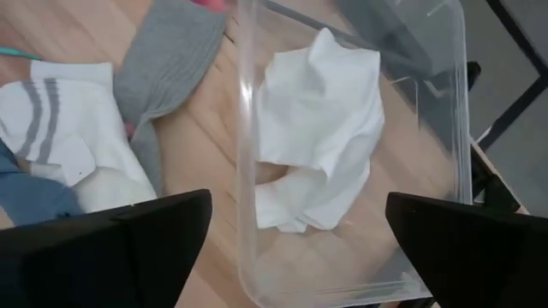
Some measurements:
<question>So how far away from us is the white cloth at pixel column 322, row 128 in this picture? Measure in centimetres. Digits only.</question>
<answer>26.6</answer>
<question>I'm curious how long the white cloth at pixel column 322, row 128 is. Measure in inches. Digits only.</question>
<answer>8.7</answer>
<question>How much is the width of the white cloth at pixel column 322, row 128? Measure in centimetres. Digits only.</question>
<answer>12.8</answer>
